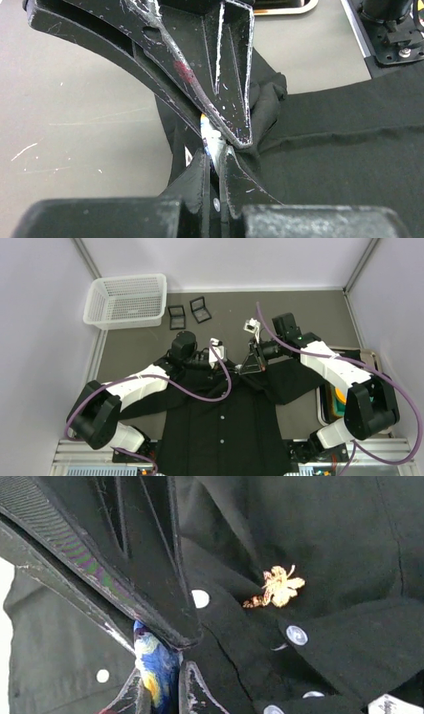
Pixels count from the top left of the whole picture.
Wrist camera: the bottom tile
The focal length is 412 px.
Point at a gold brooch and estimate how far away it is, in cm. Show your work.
Pixel: (278, 585)
Edges: (265, 606), (293, 565)
Span in the image = sqrt((293 - 265)^2 + (606 - 565)^2) = 50 px
Actual span: about 3.5 cm
Depth = focal length * actual span / span in the image = 412 * 3.5 / 50 = 28.8 cm
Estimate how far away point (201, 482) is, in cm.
34.5
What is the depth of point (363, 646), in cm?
20.2
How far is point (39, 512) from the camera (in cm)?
10.7
